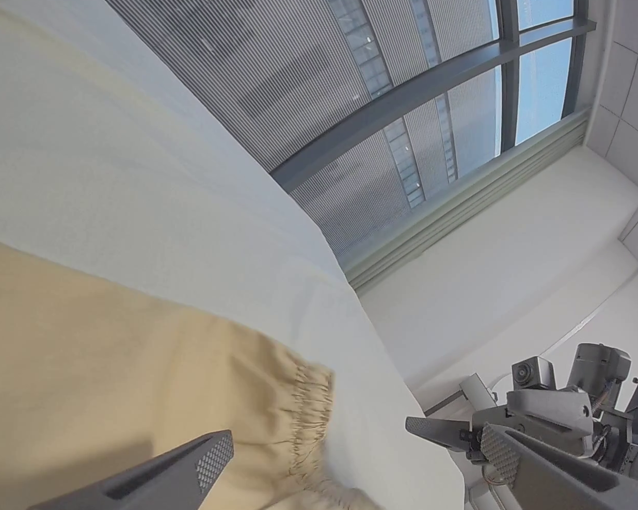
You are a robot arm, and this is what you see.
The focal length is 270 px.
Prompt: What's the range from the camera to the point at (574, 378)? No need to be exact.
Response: About 17 cm.

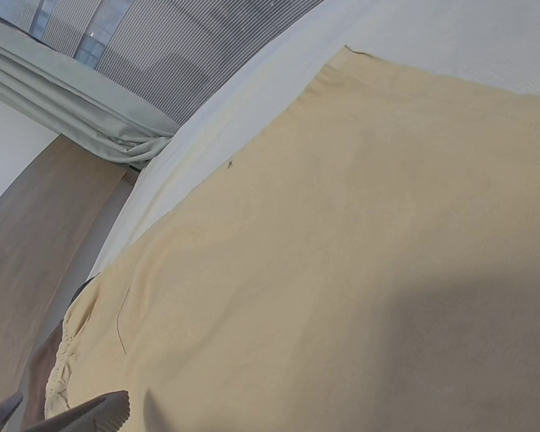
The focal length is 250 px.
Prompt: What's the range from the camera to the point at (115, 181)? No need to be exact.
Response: About 107 cm.

